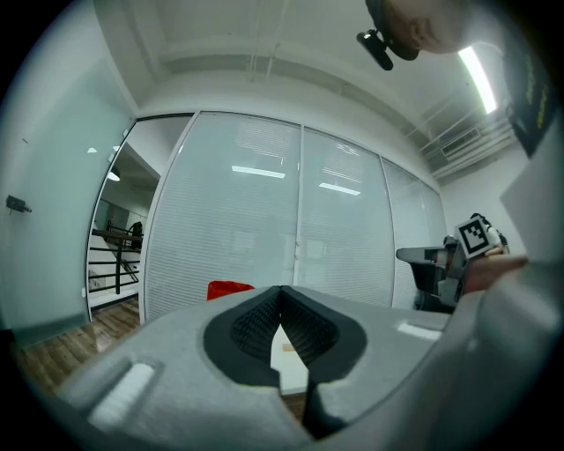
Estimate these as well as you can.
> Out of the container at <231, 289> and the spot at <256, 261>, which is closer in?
the container at <231, 289>
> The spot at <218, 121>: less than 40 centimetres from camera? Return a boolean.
false
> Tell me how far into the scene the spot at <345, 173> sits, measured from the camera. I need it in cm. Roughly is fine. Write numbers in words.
one hundred thirteen centimetres
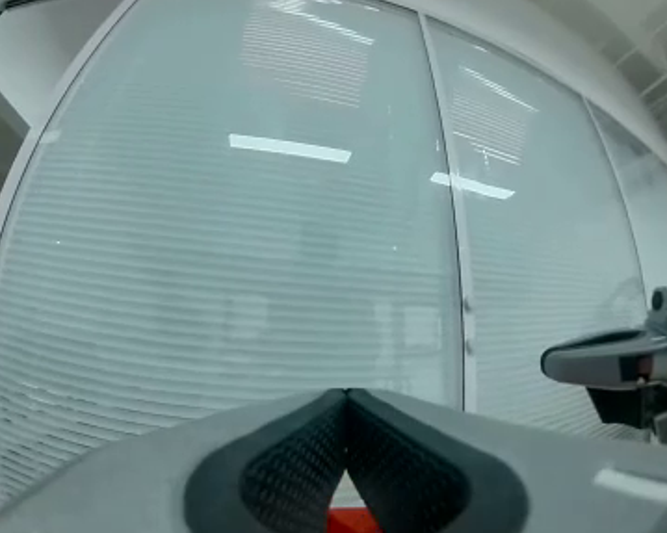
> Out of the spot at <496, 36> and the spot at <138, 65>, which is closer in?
the spot at <138, 65>
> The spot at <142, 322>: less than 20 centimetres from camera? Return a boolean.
false
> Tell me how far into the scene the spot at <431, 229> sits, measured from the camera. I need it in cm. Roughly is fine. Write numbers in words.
sixty-three centimetres
